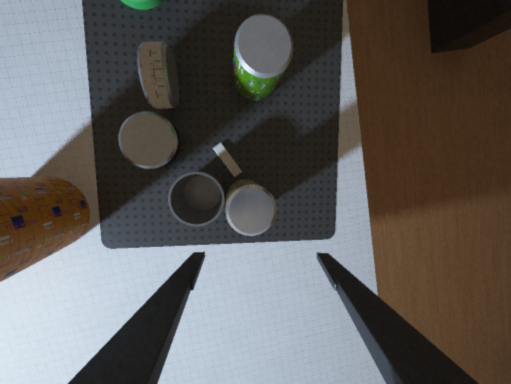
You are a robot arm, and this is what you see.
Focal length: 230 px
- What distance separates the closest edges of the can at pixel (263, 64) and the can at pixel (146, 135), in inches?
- 5 inches
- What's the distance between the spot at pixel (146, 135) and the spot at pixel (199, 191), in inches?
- 5 inches
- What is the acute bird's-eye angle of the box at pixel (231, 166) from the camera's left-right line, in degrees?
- 54 deg
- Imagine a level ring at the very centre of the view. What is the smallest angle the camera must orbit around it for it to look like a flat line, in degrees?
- 81 deg
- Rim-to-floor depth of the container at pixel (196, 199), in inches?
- 3 inches
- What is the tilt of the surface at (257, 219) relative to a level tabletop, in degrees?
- 0 deg
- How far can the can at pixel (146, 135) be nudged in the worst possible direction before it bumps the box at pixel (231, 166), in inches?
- 2 inches
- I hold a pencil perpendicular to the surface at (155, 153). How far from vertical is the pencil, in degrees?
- 0 deg
